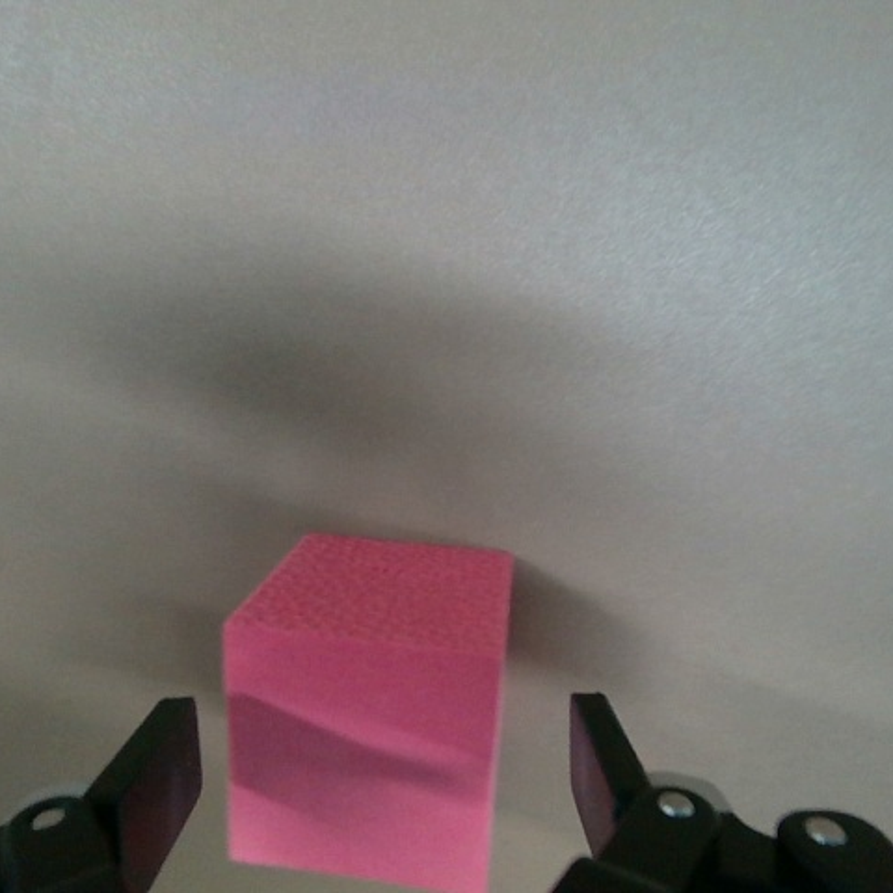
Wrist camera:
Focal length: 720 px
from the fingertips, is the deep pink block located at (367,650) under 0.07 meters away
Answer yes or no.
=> Yes.
